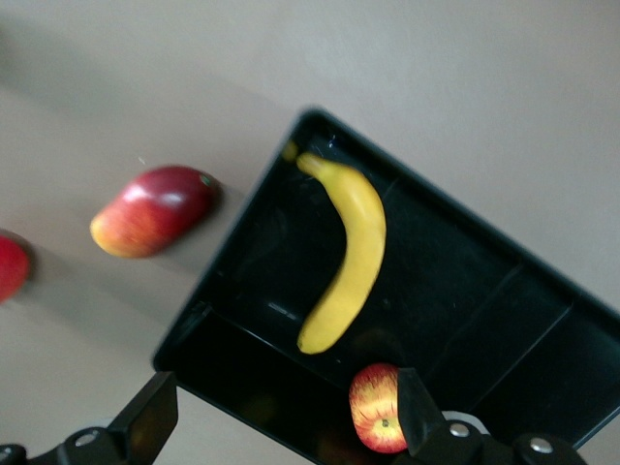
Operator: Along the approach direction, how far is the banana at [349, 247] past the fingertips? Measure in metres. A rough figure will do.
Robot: 0.16 metres.
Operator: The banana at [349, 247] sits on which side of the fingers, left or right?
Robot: Right.
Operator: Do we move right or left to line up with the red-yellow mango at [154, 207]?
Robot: Left.
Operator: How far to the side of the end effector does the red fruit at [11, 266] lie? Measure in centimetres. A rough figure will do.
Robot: 28 centimetres left.
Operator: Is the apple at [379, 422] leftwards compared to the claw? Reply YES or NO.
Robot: NO.
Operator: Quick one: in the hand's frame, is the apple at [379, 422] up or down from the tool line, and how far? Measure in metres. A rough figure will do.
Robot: 0.12 metres down.
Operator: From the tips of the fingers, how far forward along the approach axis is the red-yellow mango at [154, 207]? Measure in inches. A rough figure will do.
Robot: 6 inches.
